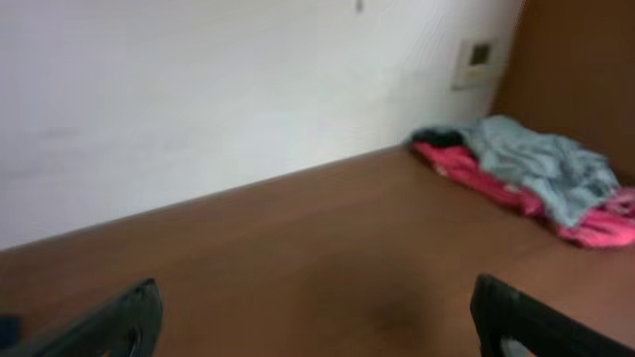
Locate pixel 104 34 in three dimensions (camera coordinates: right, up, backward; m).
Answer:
(-0.290, 0.197, -0.431)

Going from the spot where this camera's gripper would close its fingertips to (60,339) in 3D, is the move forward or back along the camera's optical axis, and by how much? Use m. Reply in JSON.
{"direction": "back", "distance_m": 0.034}

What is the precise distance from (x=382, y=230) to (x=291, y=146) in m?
0.260

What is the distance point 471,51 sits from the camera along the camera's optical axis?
824mm

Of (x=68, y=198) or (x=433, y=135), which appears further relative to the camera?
(x=433, y=135)

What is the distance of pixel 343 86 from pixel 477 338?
1.644ft

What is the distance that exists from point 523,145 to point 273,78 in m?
0.519

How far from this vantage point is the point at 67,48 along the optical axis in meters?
0.419

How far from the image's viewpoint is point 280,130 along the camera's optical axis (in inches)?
25.40

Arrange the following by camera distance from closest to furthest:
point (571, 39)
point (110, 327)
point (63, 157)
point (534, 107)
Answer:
point (110, 327), point (63, 157), point (571, 39), point (534, 107)

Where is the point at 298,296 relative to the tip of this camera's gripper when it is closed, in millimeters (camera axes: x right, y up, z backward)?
(-27, -125, -342)

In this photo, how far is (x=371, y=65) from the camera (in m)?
0.686

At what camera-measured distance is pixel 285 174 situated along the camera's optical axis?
70.4 cm

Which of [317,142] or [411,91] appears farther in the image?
[411,91]

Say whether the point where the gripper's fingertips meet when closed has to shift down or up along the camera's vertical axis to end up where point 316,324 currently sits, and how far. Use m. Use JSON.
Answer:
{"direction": "down", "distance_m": 0.148}

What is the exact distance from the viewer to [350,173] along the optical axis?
719 mm

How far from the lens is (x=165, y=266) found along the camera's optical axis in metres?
0.472

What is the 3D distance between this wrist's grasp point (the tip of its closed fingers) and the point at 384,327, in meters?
0.352

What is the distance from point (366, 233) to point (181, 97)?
38.0 centimetres

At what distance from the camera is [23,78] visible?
411mm

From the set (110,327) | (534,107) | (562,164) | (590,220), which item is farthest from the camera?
(534,107)

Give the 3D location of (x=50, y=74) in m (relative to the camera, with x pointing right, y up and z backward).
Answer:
(-0.355, 0.139, -0.422)

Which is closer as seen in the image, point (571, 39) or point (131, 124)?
point (131, 124)

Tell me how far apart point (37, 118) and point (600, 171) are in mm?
900

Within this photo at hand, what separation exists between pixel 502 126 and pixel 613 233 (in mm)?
295

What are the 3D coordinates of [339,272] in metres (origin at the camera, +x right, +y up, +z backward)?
(0.031, -0.137, -0.476)

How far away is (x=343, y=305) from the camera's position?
0.426m
